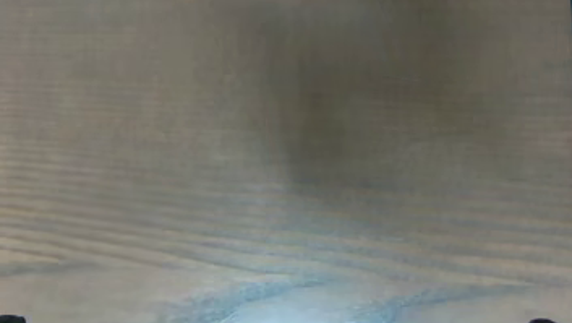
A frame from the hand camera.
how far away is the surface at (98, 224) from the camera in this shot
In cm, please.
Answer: 31.8
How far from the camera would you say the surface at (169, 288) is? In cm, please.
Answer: 30.7
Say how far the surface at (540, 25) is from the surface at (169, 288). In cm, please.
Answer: 26.4
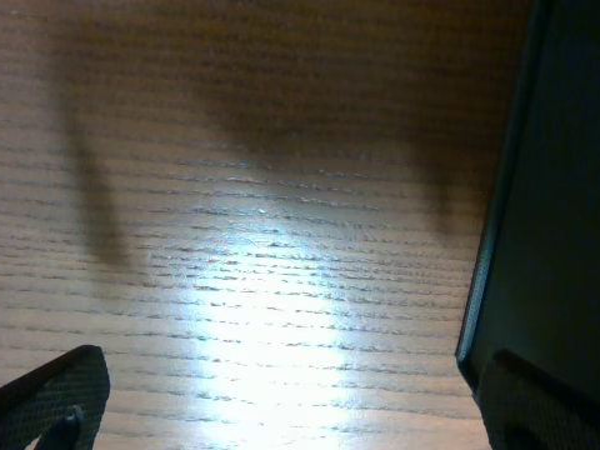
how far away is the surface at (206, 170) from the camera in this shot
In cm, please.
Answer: 10.6
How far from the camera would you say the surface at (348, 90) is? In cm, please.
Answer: 10.2
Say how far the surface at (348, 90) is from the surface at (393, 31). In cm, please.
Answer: 1.7
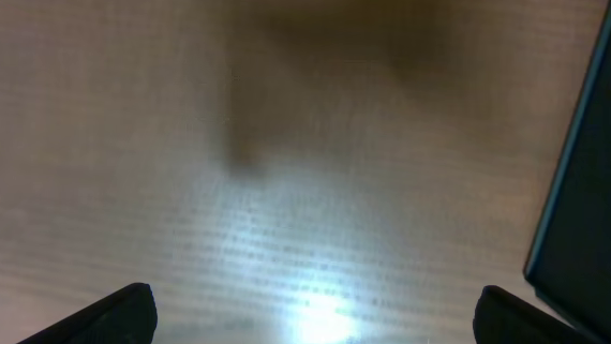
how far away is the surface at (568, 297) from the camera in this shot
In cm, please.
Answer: 15.2
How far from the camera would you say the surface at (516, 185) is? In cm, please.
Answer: 17.1
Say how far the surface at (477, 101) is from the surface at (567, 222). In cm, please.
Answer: 7.0
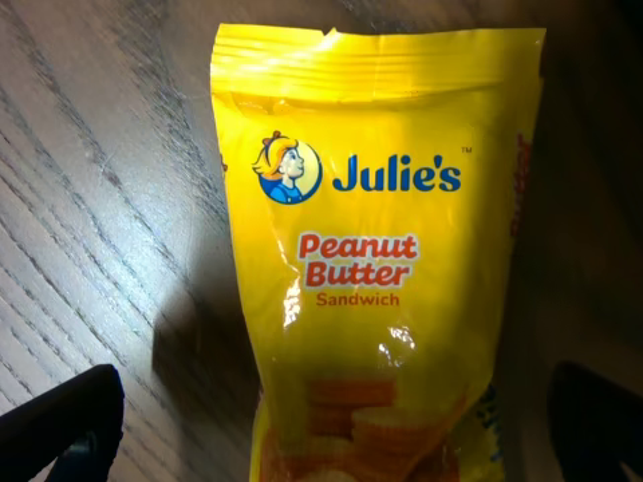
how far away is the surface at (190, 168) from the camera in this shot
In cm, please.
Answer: 10.1
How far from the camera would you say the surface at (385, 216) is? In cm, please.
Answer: 8.3
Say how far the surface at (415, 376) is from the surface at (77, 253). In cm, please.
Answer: 8.3
